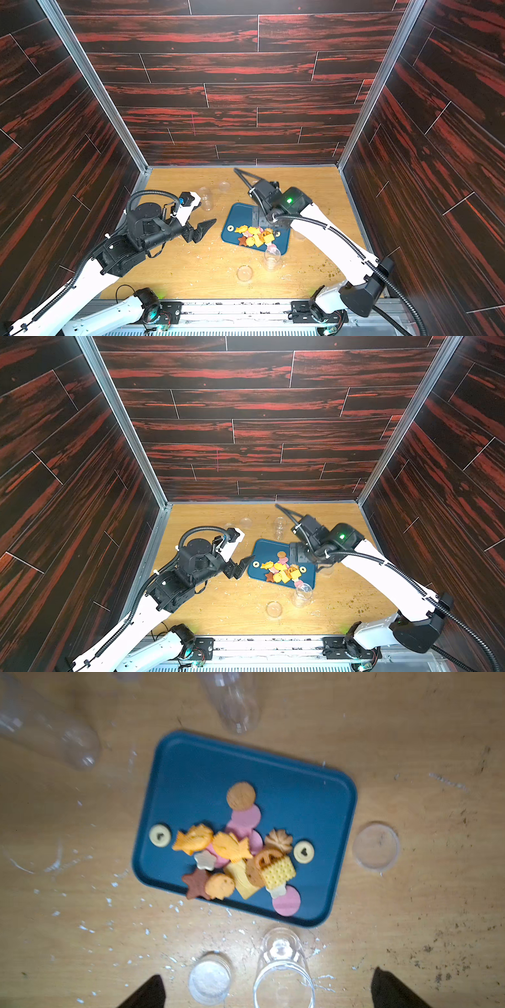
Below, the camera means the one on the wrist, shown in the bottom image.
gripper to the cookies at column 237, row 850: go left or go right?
Left.
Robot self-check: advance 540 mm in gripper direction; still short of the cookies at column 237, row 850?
No.
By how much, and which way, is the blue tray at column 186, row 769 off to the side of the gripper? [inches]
Left 5.0 in.
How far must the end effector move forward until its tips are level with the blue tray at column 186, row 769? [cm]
Around 29.5 cm.
